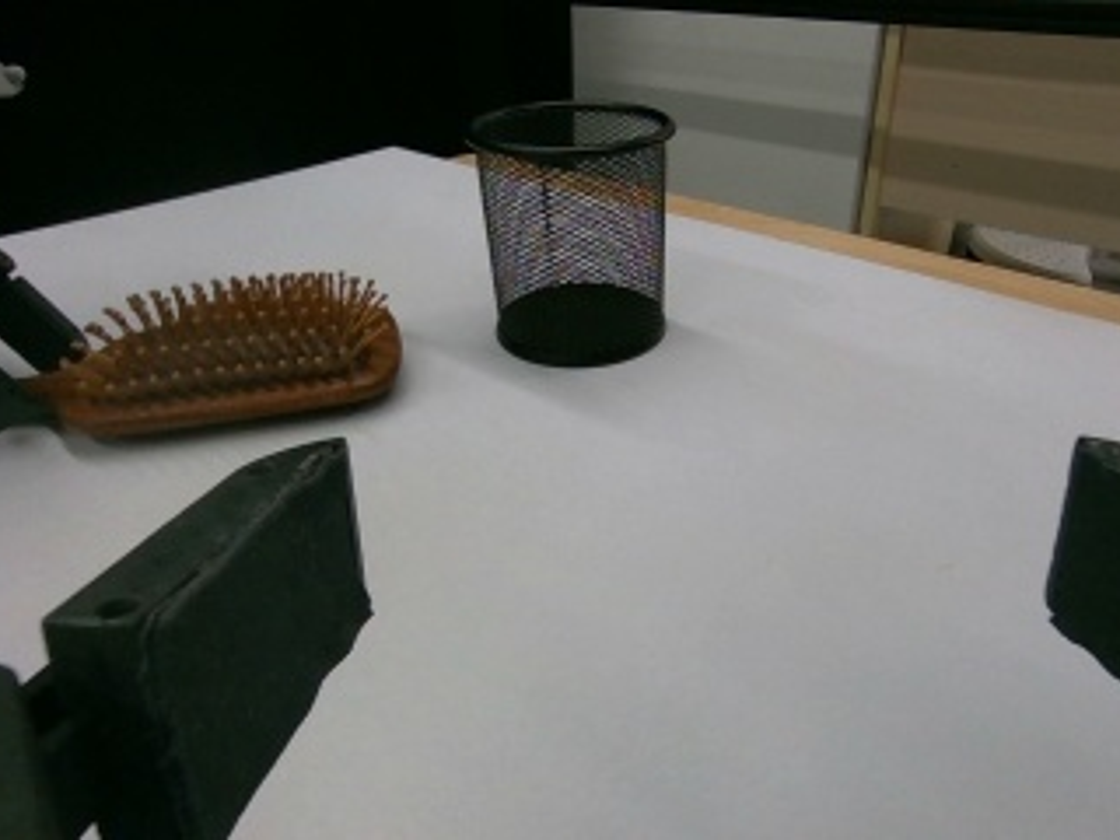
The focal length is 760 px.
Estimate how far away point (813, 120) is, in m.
1.47
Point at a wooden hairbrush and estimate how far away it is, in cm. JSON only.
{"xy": [236, 351], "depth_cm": 30.5}
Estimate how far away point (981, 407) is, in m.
0.31
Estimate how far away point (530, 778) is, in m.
0.18
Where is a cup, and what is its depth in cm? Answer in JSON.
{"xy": [572, 155], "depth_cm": 28.8}
